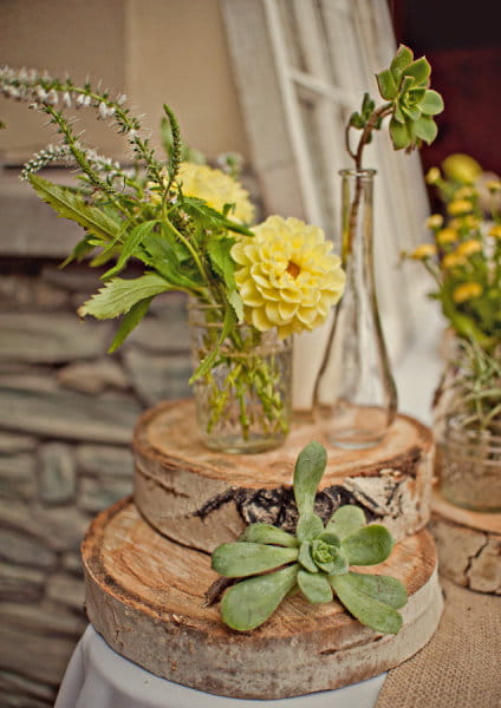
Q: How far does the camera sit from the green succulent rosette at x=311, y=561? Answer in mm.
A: Around 669mm.
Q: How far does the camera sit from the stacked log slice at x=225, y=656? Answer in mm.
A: Around 642mm.
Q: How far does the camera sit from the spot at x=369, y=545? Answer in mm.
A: Around 677mm.
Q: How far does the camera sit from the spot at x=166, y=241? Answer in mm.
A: Around 706mm.
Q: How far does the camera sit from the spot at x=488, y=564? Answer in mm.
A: Around 786mm.
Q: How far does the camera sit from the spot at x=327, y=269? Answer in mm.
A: Around 715mm.
